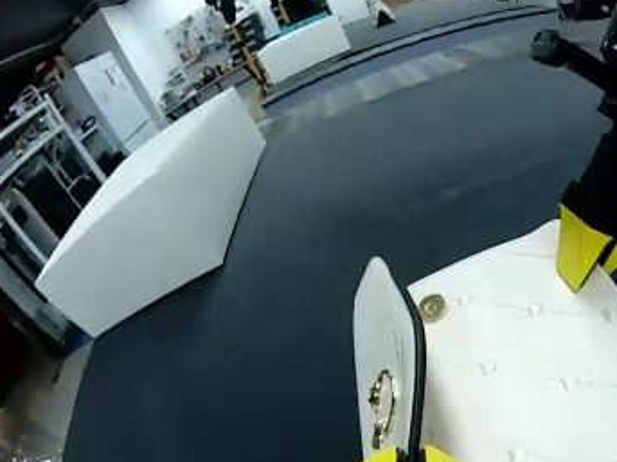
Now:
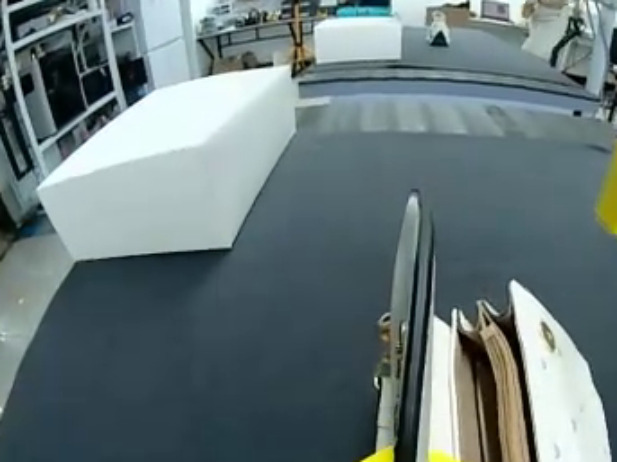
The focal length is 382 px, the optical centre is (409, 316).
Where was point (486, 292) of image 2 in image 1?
[488, 205]
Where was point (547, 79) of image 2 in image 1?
[498, 10]
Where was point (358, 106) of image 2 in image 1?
[320, 99]
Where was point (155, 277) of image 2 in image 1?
[161, 322]
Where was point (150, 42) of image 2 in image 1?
[121, 134]
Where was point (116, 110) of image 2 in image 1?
hidden
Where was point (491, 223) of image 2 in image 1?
[476, 142]
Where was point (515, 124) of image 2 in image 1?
[476, 54]
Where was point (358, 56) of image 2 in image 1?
[310, 62]
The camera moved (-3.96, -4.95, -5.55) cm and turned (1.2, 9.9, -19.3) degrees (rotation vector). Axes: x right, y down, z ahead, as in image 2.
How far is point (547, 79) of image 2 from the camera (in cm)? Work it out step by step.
Same point in image 1: (498, 10)
Lens distortion: too large to triangulate
Estimated depth ≈ 115.7 cm
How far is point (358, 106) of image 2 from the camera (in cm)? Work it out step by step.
Same point in image 1: (320, 99)
Lens distortion: too large to triangulate
Estimated depth ≈ 80.1 cm
